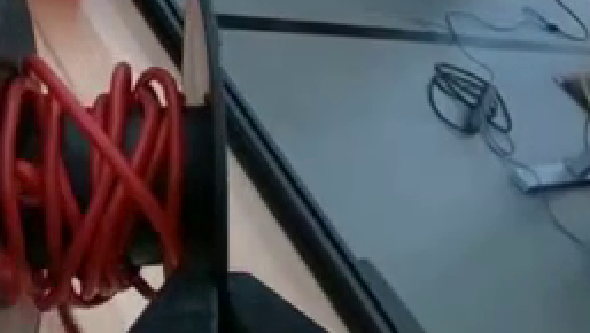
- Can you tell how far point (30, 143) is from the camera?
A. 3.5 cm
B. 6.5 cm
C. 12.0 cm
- C
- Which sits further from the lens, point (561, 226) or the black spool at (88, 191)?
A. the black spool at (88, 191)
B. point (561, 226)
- B
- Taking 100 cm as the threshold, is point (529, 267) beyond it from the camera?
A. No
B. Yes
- B
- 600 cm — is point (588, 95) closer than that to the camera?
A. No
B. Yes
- B
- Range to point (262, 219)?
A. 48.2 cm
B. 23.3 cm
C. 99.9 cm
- A
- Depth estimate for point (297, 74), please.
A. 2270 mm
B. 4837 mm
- A
